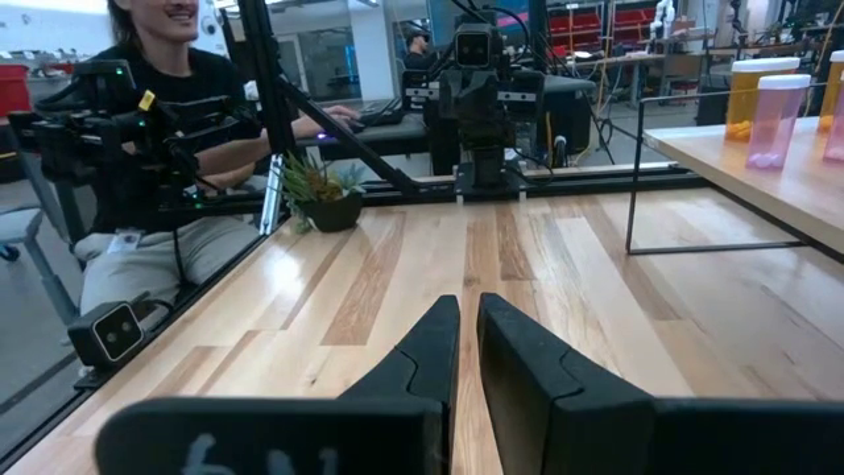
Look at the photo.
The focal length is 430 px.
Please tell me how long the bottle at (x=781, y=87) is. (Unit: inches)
2.4
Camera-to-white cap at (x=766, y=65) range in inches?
13.7
